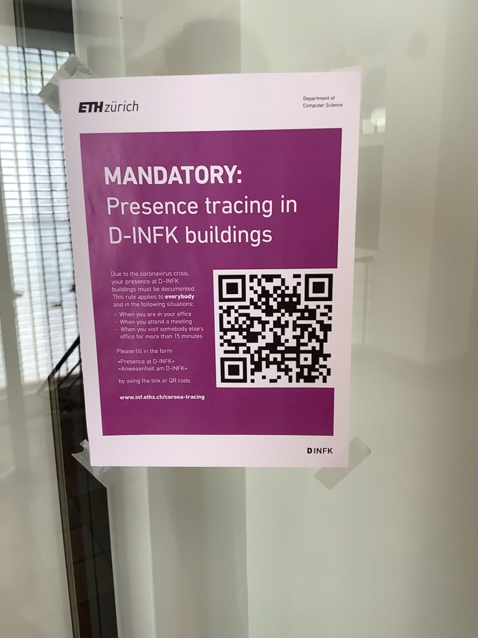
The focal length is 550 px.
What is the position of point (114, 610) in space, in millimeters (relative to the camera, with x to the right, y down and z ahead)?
(-233, 548, 1042)

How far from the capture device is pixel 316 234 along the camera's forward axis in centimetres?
40

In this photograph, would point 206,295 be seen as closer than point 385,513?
Yes

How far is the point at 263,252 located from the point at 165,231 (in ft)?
0.24

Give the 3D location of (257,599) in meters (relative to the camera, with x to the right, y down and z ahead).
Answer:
(0.04, 0.61, 1.21)

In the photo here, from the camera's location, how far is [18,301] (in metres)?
1.08

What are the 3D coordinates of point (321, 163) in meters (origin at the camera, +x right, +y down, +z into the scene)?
(0.06, -0.11, 0.39)

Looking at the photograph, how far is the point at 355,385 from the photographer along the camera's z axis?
95 cm

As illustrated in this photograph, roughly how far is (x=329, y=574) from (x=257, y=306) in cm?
86

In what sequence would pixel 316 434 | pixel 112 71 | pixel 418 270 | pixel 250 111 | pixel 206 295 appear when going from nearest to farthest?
pixel 250 111 → pixel 206 295 → pixel 316 434 → pixel 112 71 → pixel 418 270

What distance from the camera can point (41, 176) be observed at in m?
0.91

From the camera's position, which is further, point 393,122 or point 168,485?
point 168,485

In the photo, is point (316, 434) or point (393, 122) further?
point (393, 122)

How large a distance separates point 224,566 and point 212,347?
90 cm

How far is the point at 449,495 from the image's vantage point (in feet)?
2.97

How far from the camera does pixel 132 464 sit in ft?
1.52

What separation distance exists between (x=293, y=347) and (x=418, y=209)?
0.52 metres

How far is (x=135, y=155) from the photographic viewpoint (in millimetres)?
390

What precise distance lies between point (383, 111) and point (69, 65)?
481mm

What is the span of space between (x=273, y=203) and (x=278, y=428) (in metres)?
0.18

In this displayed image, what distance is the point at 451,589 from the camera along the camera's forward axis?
934mm

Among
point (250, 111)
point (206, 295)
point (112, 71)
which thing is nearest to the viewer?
point (250, 111)

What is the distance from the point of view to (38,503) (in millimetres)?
1181
